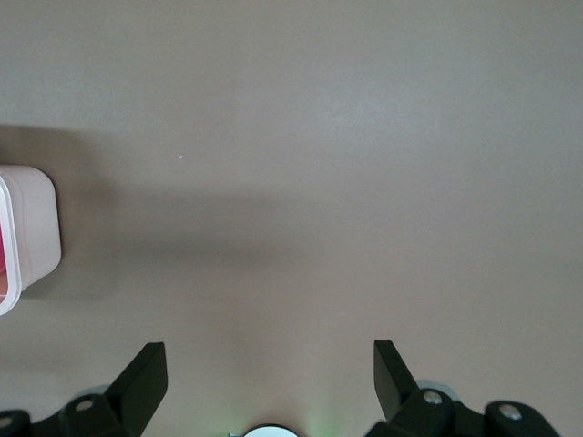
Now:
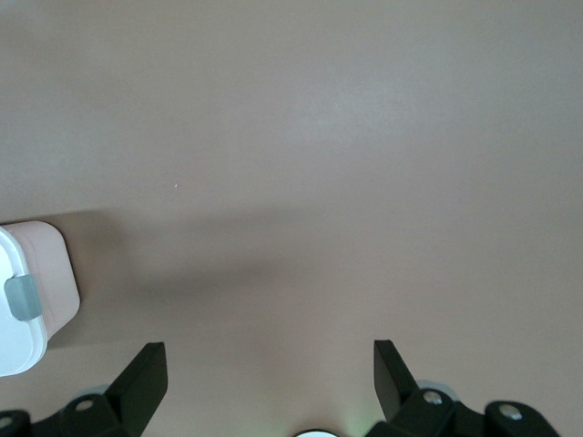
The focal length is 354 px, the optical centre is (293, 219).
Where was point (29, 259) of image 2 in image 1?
[15, 205]
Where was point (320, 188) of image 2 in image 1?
[326, 186]
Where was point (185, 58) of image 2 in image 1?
[214, 26]
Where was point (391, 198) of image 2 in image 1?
[396, 210]
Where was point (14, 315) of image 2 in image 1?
out of view
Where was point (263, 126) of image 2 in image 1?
[281, 112]
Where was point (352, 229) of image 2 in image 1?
[351, 234]
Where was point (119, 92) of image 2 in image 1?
[139, 48]
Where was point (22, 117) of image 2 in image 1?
[31, 54]
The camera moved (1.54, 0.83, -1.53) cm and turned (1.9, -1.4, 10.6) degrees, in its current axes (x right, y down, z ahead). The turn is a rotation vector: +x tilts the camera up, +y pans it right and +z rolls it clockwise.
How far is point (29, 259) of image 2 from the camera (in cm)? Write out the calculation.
Same point in image 1: (15, 205)
Lens distortion: small
Without the rotation = (15, 205) rotated by (-1.9, 1.4, -10.6) degrees = (31, 267)
Parallax in y = 267 − 259 = 8 px, too small to triangulate
Depth ≈ 52.0 cm
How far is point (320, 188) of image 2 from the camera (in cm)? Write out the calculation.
Same point in image 1: (326, 186)
Lens distortion: small
Without the rotation = (326, 186) rotated by (-1.9, 1.4, -10.6) degrees = (329, 191)
Parallax in x = 329 − 320 = 9 px, too small to triangulate
Depth ≈ 61.4 cm
